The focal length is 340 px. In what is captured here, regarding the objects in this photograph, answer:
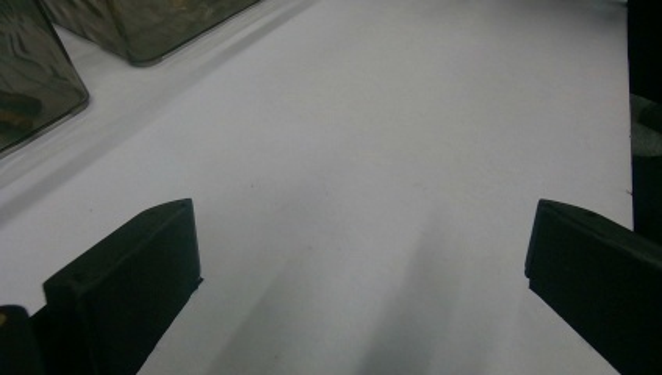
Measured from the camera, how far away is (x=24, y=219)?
0.434ft

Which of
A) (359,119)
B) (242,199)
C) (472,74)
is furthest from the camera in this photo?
(472,74)

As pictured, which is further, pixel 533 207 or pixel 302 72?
pixel 302 72

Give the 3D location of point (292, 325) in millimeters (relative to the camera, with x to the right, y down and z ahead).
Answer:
(-14, 49, 121)

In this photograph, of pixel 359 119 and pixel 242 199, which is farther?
pixel 359 119

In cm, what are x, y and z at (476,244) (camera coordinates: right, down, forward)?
(6.5, 2.5, 15.0)

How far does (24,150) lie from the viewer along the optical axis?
151 mm

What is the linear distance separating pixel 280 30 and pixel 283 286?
18.0 cm

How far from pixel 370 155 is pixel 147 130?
0.11 meters

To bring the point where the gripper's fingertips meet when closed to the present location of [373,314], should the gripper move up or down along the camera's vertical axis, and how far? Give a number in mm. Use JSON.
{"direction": "down", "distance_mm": 40}

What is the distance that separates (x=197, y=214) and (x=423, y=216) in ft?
0.33

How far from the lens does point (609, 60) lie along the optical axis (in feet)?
0.85

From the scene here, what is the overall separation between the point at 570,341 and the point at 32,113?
244 mm

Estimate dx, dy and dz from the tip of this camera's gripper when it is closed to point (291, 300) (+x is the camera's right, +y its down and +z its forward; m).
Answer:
(-0.024, 0.035, 0.012)

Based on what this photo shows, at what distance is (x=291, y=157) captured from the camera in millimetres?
167

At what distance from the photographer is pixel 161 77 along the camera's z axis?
0.19 meters

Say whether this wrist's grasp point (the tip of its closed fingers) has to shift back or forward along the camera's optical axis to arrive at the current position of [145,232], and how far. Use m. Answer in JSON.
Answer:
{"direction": "back", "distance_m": 0.045}

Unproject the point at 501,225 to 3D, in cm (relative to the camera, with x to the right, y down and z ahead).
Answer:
(7.9, 1.8, 15.7)

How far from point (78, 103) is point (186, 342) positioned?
132mm

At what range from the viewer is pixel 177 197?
0.14 m

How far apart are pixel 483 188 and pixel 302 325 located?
0.363ft

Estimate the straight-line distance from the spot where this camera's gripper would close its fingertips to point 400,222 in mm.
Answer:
45

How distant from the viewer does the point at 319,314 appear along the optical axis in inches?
4.88

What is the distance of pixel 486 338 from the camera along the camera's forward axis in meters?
0.13

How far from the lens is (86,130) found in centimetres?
16.2

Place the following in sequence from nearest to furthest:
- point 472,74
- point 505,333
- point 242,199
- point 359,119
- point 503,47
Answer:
point 505,333
point 242,199
point 359,119
point 472,74
point 503,47
